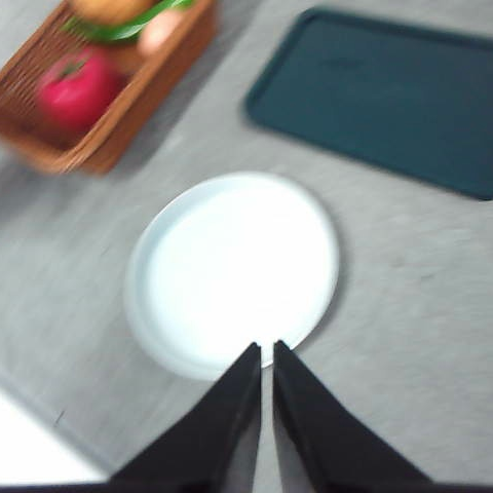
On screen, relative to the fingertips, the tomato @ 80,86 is higher.
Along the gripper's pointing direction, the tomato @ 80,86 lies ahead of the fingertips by 40 centimetres.
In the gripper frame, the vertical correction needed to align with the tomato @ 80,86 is 5 centimetres up.
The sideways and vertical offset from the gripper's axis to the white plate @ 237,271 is 2 centimetres left and 10 centimetres down.
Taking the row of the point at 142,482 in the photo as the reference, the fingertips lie above it.
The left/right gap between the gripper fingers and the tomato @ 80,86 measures 19 centimetres left.
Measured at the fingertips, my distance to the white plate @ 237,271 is 28 centimetres.
